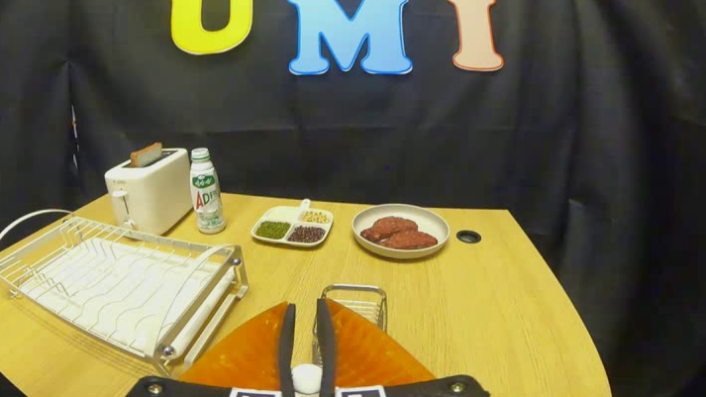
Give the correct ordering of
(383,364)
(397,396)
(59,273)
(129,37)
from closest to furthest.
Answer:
1. (397,396)
2. (383,364)
3. (59,273)
4. (129,37)

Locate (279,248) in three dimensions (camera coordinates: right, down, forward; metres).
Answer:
(-0.139, 0.111, 0.608)

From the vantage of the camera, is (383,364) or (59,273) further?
(59,273)

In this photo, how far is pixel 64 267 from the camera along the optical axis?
41.3cm

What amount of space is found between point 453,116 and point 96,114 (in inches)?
45.05

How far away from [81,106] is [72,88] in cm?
9.1

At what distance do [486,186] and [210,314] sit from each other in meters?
0.86

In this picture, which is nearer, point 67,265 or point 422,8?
point 67,265

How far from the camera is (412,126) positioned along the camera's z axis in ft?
2.95

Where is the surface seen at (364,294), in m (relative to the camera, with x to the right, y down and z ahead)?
(0.021, 0.169, 0.478)

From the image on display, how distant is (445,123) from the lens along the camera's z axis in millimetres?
897

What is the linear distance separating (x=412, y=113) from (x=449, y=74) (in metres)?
0.17

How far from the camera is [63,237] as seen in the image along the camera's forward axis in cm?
50.4

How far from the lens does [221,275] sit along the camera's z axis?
39.4 cm

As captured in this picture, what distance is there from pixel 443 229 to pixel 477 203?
0.39m

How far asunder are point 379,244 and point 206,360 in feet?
1.72

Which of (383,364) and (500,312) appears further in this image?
(500,312)

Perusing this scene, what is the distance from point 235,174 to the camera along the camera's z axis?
924 millimetres

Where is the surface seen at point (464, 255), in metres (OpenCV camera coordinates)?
(0.218, 0.128, 0.596)

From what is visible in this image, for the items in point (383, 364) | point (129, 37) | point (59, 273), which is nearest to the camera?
point (383, 364)

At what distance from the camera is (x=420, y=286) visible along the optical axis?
50.3 cm

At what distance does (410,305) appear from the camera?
17.97 inches

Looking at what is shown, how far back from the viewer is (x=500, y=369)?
1.042ft
